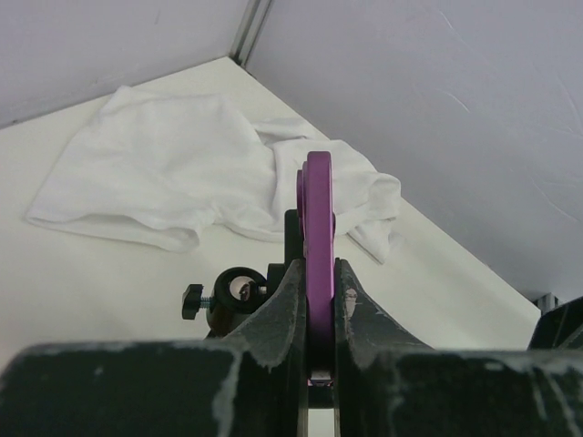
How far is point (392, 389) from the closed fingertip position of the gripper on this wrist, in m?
0.118

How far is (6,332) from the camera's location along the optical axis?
31.8cm

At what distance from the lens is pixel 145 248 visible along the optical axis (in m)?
0.407

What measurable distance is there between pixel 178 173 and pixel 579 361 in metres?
0.469

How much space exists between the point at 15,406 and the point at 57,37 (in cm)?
48.5

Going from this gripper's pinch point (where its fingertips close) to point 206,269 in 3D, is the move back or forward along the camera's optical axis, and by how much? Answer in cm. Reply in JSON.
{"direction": "forward", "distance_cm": 27.2}

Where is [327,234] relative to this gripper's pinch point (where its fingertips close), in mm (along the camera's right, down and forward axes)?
(-2, -15, -39)

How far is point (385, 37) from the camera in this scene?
60.8cm

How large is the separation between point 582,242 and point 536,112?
0.242m

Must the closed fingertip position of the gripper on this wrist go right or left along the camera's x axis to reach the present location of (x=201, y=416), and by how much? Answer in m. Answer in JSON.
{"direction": "left", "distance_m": 0.019}

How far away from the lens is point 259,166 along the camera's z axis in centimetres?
48.7

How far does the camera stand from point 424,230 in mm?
629

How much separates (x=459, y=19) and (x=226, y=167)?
0.397 meters

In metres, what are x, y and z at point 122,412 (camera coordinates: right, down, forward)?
(-0.013, 0.015, 0.032)

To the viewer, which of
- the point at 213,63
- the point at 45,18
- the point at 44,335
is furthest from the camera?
the point at 213,63

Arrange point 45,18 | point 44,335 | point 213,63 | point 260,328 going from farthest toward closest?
point 213,63
point 45,18
point 44,335
point 260,328

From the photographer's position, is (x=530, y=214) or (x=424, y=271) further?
(x=530, y=214)

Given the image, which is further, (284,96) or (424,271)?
(284,96)

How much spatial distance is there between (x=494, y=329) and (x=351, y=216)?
27.8 cm

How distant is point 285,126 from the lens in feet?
1.779

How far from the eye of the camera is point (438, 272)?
0.579 m

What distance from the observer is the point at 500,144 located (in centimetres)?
60.1

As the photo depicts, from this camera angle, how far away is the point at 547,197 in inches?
23.79

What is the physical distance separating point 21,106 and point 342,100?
1.523 ft

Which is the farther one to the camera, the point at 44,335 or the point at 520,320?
the point at 520,320

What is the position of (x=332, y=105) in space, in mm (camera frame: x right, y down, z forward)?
(75, -206, 711)

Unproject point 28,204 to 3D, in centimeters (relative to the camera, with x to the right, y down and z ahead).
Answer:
(-24.1, -1.3, 38.5)
